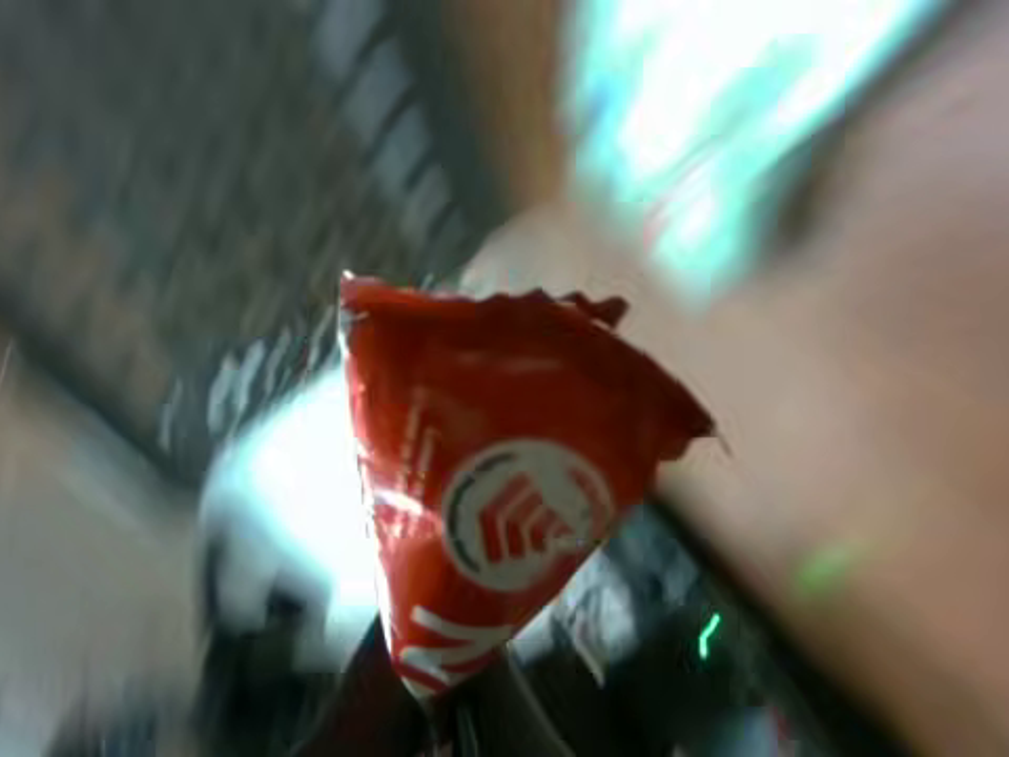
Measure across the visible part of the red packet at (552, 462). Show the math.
Real span ≈ 3.4 cm
Opposite edges: (365, 491), (689, 442)
Apparent span = sqrt((689 - 365)^2 + (491 - 442)^2) = 328 px
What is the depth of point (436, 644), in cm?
6.5
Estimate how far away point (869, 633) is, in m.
0.27
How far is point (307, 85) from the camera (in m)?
0.33
